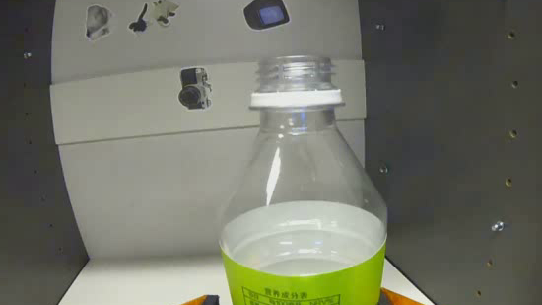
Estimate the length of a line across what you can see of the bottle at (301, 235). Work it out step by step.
Physical size ≈ 5.6 cm
Endpoints: (220, 230), (385, 242)
Size in pixels = √((385 − 220)² + (242 − 230)²) = 165 px
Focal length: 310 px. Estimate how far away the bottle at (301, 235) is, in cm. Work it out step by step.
Depth = focal length × physical size ÷ size in pixels = 310 × 5.6 ÷ 165 = 10.5 cm
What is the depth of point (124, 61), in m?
0.28
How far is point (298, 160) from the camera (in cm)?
10.2
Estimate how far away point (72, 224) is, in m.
0.30
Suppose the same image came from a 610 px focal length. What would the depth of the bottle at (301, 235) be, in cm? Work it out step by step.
Depth = focal length × physical size ÷ size in pixels = 610 × 5.6 ÷ 165 = 20.7 cm
